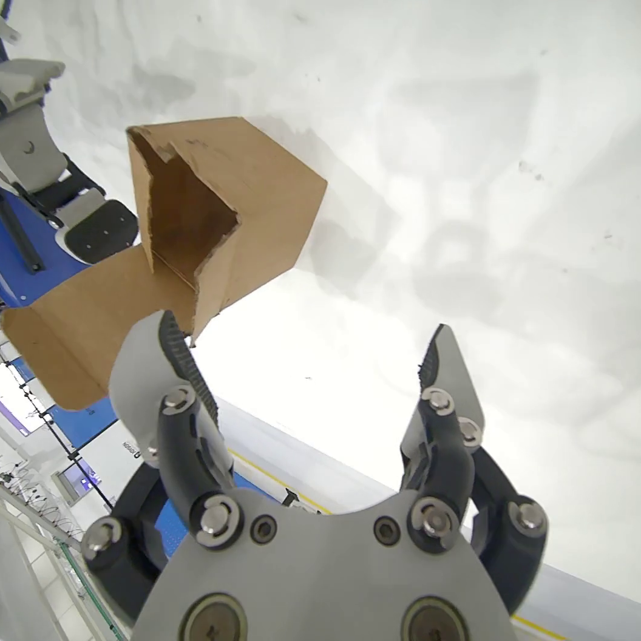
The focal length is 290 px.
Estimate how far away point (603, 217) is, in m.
0.12
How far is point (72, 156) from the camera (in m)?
0.36
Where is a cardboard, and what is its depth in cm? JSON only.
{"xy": [206, 226], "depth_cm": 22.3}
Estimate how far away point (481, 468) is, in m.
0.08
